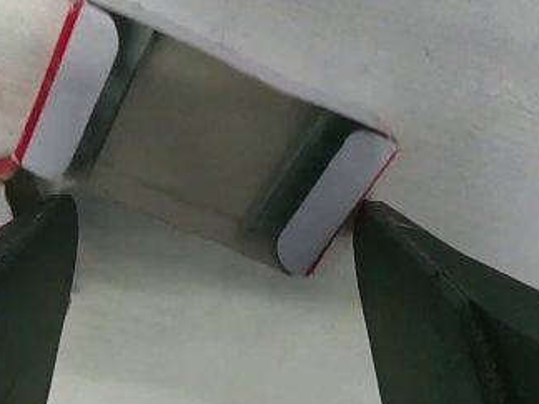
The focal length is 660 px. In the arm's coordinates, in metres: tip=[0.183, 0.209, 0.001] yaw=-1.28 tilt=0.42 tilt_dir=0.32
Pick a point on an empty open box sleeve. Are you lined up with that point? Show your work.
Empty open box sleeve: at (207, 138)
Spot straight below the gripper: (215, 213)
Gap right in the image ≈ -0.002 m
Gap up in the image ≈ 0.019 m
Image right, in the arm's axes = (cos(yaw), sin(yaw)) = (cos(-1.28), sin(-1.28)) = (0.287, -0.958)
Image up, in the arm's axes = (-sin(yaw), cos(yaw)) = (0.958, 0.287)
Move = gap right × image right + gap up × image up = -0.002 × (0.287, -0.958) + 0.019 × (0.958, 0.287) = (0.018, 0.007) m
New position = tip + move = (0.183, 0.209) + (0.018, 0.007) = (0.201, 0.216) m
Distance to move = √(0.018² + 0.007²) = 0.019 m
Lined up (within 0.02 m)? 0.019 < 0.02, so yes
